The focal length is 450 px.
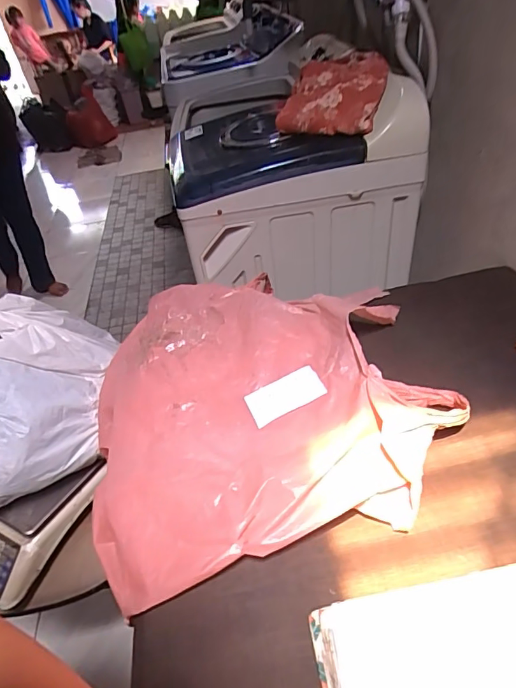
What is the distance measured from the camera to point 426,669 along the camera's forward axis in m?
0.415

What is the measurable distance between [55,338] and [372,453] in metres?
0.601

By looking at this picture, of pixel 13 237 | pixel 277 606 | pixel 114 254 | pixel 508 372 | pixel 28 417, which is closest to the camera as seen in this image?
pixel 277 606

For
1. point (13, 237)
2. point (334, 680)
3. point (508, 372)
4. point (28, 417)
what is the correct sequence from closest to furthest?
point (334, 680), point (508, 372), point (28, 417), point (13, 237)

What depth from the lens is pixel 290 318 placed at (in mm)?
724

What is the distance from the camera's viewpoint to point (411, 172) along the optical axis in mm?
896

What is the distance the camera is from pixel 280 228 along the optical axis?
0.947 meters

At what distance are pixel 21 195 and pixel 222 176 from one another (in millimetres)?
1804

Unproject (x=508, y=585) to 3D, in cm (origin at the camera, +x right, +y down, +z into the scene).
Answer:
(25.0, 24.1, 44.8)

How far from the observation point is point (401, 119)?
0.851m

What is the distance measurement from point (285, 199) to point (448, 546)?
665 mm

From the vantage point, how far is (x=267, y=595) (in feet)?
1.560

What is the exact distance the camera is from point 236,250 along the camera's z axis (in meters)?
0.972

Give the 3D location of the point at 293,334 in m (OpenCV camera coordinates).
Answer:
(0.055, -0.015, 0.700)

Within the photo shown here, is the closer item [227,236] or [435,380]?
[435,380]

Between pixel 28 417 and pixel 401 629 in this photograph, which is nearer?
pixel 401 629

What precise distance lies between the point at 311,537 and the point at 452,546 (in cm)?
15.3

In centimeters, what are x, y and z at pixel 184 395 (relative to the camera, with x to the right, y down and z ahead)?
(-10.6, 7.5, 64.6)

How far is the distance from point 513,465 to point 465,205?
0.590 meters

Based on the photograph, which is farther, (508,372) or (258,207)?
(258,207)

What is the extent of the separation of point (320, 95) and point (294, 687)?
3.139 ft

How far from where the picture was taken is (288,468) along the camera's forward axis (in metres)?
0.518

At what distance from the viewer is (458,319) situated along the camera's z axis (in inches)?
29.54
